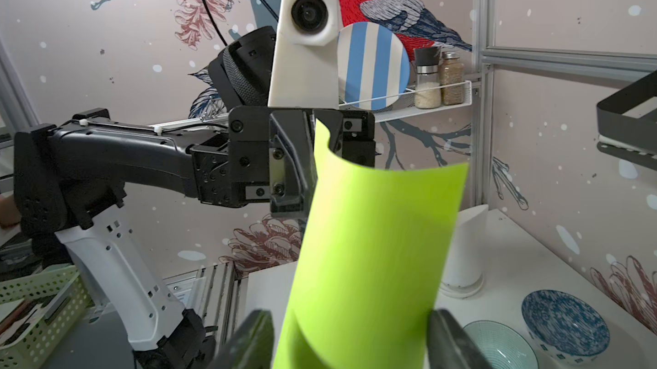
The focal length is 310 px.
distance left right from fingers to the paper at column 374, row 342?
Right: 7 mm.
